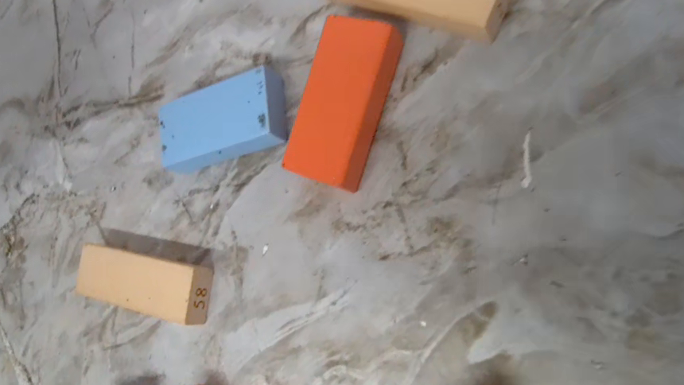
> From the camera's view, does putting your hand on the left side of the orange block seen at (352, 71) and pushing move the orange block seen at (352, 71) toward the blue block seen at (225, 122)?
No.
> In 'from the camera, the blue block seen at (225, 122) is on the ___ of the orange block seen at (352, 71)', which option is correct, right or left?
Left.
